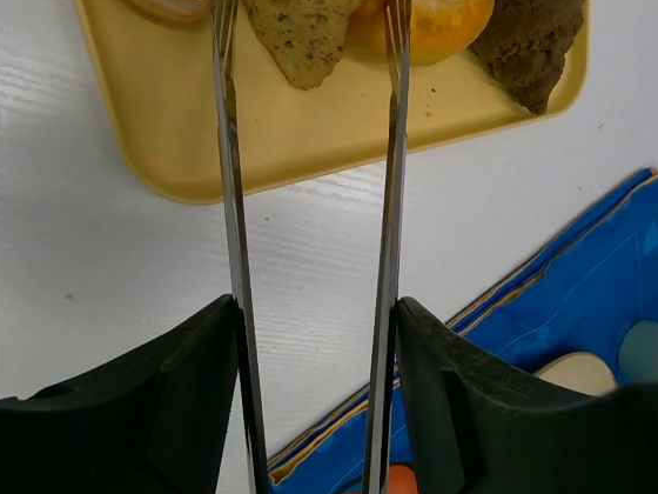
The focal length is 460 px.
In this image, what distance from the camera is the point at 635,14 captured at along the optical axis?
1.128ft

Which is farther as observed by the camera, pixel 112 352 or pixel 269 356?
pixel 269 356

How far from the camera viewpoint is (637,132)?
1.239 ft

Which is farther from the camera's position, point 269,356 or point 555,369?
point 555,369

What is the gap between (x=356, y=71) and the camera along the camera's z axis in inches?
9.57

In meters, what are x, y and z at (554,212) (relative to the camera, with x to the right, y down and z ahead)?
(0.173, -0.027, 0.349)

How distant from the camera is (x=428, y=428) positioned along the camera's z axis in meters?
0.079

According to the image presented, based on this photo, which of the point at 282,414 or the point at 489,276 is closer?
the point at 282,414

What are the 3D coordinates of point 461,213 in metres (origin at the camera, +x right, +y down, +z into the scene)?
(0.088, -0.022, 0.304)

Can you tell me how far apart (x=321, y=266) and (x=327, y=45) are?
0.381 ft

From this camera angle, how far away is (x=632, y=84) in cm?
36.1

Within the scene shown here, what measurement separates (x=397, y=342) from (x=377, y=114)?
167 mm

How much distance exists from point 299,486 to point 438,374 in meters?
0.232

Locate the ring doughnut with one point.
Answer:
[449, 6]

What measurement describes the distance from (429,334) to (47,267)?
17.4 cm

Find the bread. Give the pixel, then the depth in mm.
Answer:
[303,12], 197 mm

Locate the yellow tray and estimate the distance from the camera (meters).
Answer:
(309, 134), 0.239 meters

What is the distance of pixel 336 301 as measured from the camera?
0.895 ft

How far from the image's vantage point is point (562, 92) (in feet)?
1.038

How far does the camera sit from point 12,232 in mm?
189
